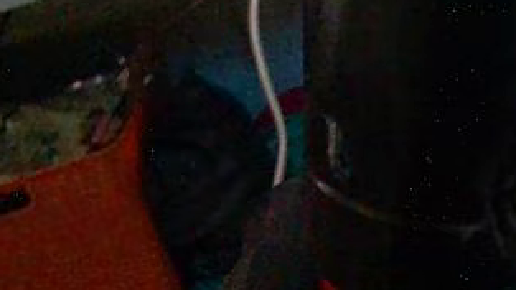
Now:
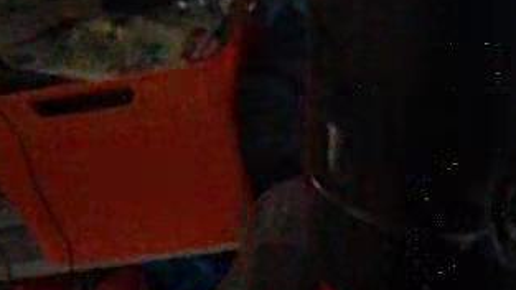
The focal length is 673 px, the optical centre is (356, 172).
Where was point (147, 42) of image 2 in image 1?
[42, 132]
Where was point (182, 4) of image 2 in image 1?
[77, 84]
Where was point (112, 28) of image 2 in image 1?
[3, 123]
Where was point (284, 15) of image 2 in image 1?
[187, 81]
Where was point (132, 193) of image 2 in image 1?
out of view
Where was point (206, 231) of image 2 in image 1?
out of view
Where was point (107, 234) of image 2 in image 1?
out of view
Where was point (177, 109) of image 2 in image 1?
[79, 203]
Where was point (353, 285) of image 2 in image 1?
on the gripper
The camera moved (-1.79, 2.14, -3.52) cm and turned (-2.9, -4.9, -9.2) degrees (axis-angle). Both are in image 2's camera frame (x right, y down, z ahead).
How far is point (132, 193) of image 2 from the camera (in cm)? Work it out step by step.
Same point in image 1: out of view, so can't triangulate
Depth ≈ 67.0 cm
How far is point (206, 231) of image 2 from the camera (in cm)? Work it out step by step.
Same point in image 1: out of view, so can't triangulate
Depth ≈ 69.7 cm
